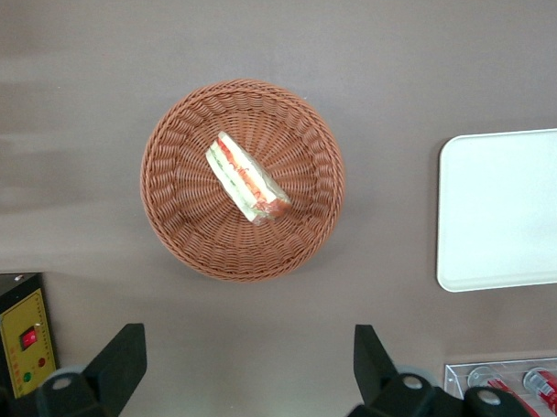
Operator: Depth to the point at (56,366), please. A rough figure will do.
Robot: 0.60 metres, roughly.
Operator: i need the depth for the point at (369,416)
A rough figure will do.
Robot: About 0.08 metres.
Operator: So how far away from us is the point at (383,367) in this picture? A rough figure will do.
Robot: Close to 0.11 metres.
Operator: Measure the straight-line distance from the point at (546,180) to the point at (224,29). A rough figure will do.
Robot: Roughly 0.56 metres.
Operator: Let me know the depth of the point at (27,342). A rough figure will do.
Robot: Close to 0.53 metres.
